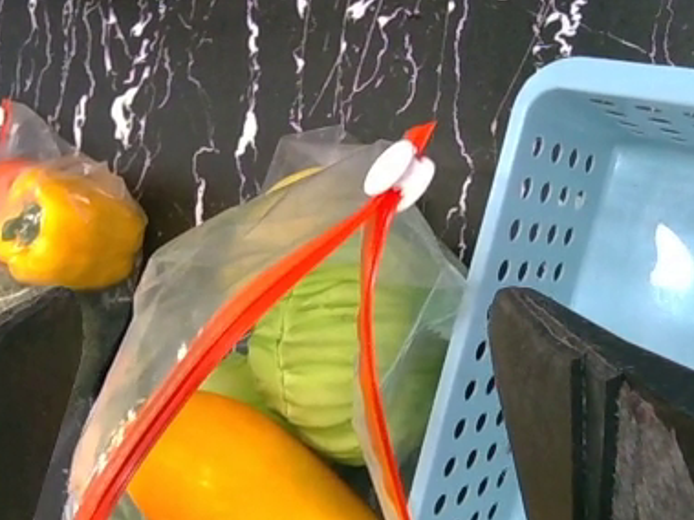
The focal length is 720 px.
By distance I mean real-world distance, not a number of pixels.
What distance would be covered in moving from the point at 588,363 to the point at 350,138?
0.29 m

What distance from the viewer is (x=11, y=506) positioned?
0.369 feet

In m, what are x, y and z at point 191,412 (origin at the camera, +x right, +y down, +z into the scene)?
(-0.061, 0.060, 0.286)

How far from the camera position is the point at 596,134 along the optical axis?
27.2 cm

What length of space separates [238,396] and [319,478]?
0.157 ft

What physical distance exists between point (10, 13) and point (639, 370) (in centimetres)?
63.5

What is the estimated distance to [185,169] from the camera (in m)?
0.46

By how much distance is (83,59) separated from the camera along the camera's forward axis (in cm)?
52.8

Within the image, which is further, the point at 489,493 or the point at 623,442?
the point at 489,493

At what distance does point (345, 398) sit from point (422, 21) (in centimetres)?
19.1

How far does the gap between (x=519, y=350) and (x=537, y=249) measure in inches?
5.68

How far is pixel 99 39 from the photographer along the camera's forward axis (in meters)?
0.52

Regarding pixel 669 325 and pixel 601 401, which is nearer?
pixel 601 401

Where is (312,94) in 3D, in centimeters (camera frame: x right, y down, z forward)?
(-2.0, -9.2, 39.6)

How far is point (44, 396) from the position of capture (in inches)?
4.94

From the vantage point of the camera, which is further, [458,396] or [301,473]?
[301,473]

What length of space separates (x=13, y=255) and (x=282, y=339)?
230 mm

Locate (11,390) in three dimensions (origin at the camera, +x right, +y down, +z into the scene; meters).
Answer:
(-0.052, 0.020, 0.112)

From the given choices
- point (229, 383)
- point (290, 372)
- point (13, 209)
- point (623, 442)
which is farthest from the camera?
point (13, 209)

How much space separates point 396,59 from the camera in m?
0.36

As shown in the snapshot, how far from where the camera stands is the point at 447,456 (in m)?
0.26

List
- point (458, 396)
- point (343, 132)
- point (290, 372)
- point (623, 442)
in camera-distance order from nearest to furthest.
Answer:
point (623, 442) → point (458, 396) → point (290, 372) → point (343, 132)

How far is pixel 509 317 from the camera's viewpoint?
0.451ft
